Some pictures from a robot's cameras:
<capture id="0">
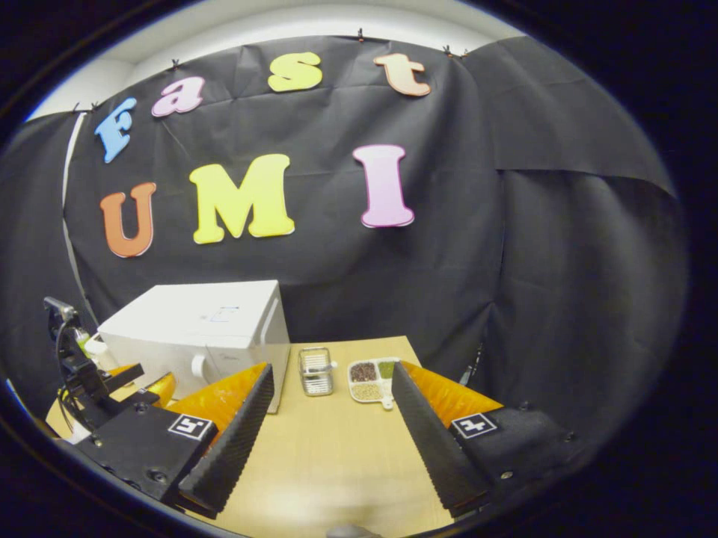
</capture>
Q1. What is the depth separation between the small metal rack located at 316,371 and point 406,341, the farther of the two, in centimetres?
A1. 19.0 cm.

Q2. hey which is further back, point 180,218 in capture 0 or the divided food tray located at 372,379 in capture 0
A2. Point 180,218 in capture 0.

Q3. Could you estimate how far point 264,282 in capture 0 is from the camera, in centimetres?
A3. 60.0 cm.

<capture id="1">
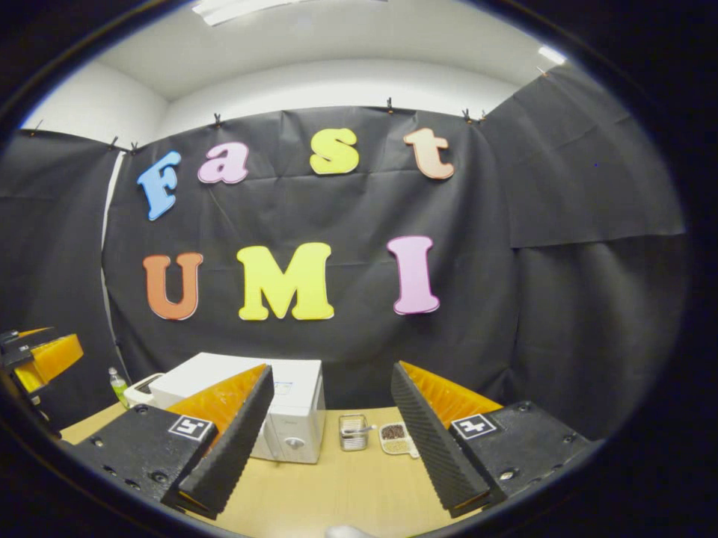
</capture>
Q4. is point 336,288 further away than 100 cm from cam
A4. No.

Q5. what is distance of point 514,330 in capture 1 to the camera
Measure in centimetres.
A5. 80.3 cm.

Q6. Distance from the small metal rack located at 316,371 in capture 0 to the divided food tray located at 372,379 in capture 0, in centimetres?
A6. 14.0 cm.

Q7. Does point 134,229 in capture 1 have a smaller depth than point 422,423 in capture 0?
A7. No.

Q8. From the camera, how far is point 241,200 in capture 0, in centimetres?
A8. 66.1 cm.

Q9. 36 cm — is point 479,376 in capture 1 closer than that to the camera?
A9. No.

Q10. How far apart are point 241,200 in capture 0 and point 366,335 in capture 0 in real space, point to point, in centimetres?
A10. 67.9 cm.

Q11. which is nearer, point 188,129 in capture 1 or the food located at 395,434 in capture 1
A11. The food located at 395,434 in capture 1.

